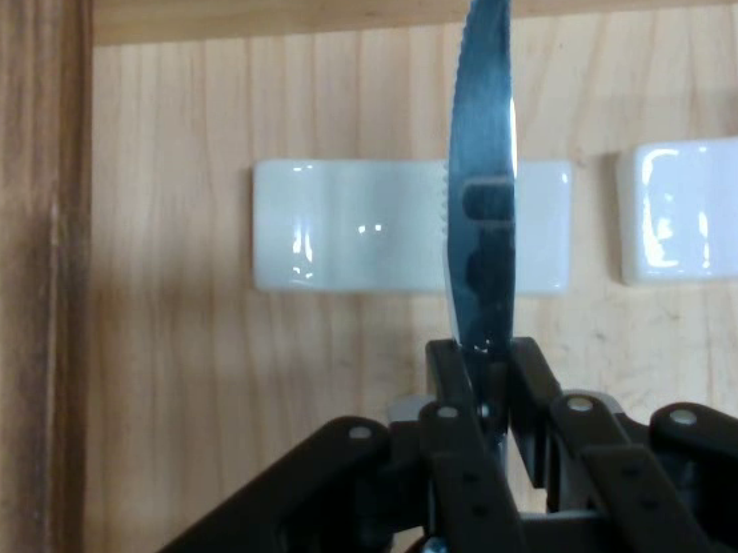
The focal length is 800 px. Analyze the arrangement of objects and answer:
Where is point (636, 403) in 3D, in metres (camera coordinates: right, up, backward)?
(0.087, -0.041, -0.264)

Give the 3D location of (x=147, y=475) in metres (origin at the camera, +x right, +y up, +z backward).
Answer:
(-0.076, -0.068, -0.275)

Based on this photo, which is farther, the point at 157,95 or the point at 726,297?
the point at 157,95

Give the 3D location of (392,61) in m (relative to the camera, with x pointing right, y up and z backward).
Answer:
(0.008, 0.075, -0.284)

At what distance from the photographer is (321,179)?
0.261 m

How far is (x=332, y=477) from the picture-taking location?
0.127 meters

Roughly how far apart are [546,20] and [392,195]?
8.4cm

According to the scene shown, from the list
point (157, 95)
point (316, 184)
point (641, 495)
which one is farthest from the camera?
point (157, 95)

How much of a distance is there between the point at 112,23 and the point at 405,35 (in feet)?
0.327

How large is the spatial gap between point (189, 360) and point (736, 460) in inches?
7.51

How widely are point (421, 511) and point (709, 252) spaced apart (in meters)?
0.155

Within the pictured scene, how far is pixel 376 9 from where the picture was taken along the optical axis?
272 mm

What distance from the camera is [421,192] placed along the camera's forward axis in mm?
258

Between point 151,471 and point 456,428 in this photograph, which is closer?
point 456,428

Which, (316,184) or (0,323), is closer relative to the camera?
(0,323)

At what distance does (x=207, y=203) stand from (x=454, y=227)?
126 mm

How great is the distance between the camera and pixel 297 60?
28.7 cm

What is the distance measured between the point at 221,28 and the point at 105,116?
0.053 m

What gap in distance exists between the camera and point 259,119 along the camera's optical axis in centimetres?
28.6

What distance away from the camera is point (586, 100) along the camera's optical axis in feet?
0.908

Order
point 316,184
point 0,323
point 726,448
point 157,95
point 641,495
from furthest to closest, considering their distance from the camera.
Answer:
point 157,95 > point 316,184 > point 0,323 > point 726,448 > point 641,495

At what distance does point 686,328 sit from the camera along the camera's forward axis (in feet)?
0.868

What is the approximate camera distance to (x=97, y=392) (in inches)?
11.04
